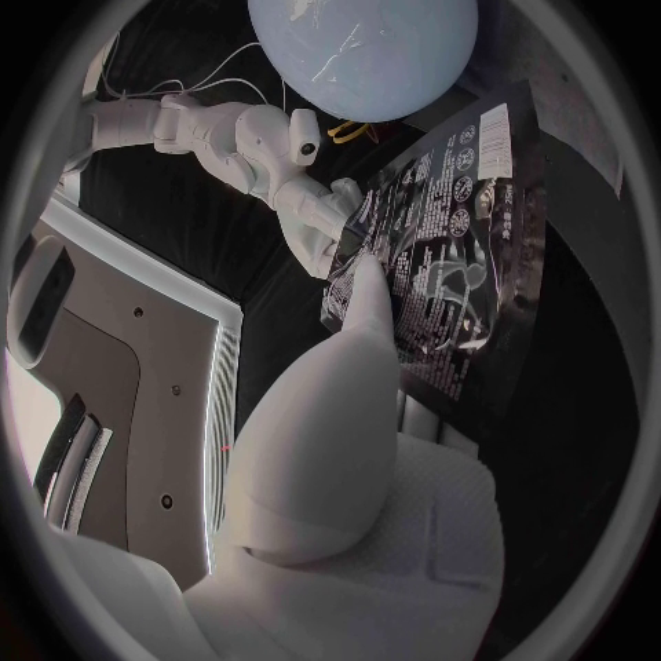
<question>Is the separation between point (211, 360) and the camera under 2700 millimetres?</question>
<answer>Yes</answer>
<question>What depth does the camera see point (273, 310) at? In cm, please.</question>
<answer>117.5</answer>
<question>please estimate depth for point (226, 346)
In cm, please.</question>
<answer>132.4</answer>
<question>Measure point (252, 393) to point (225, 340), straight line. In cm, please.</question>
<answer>48.8</answer>
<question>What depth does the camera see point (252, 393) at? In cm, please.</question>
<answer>109.3</answer>
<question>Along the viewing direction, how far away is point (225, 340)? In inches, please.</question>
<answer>52.5</answer>
